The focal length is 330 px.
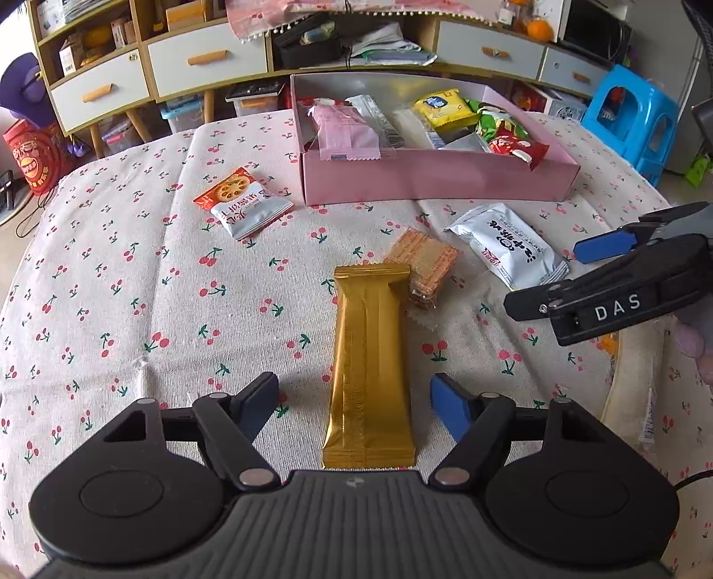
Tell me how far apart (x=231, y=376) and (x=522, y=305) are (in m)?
0.168

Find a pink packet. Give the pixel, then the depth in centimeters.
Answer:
(343, 132), 19.8 centimeters

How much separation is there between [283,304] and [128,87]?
3.517 ft

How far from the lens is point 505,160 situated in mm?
221

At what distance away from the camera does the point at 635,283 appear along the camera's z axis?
3.80 inches

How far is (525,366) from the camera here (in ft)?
0.540

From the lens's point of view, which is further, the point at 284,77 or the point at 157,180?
the point at 284,77

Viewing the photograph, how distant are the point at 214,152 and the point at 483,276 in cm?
27.0

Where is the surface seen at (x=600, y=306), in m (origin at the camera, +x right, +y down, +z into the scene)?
(0.105, 0.002, 0.113)

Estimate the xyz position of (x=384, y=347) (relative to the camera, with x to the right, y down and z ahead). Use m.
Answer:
(0.014, 0.021, 0.151)

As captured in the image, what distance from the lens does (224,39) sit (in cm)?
68.1

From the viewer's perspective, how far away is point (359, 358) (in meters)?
0.150

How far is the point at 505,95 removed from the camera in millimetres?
1251

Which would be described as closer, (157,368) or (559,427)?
(559,427)

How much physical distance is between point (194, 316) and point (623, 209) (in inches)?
16.97

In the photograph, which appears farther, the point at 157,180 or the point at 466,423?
the point at 157,180

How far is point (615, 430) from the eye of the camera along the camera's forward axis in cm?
14.1

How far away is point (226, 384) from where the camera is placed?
158 millimetres
